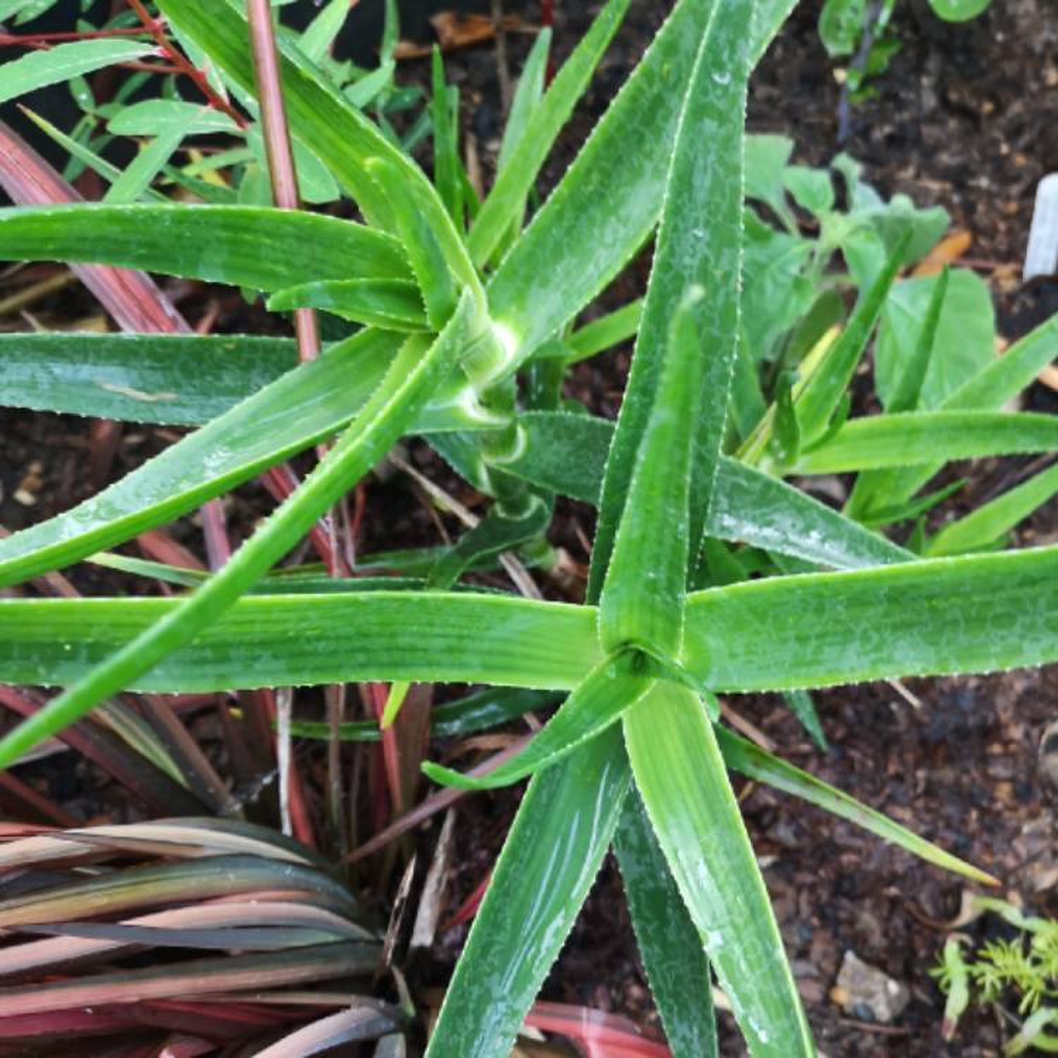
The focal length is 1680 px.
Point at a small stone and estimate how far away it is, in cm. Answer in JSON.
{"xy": [869, 992], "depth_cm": 76.6}
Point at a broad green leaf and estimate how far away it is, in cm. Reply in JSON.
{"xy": [728, 508], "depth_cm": 63.0}
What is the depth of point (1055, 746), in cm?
80.5
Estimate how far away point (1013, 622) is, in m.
0.507
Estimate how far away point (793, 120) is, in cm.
94.2
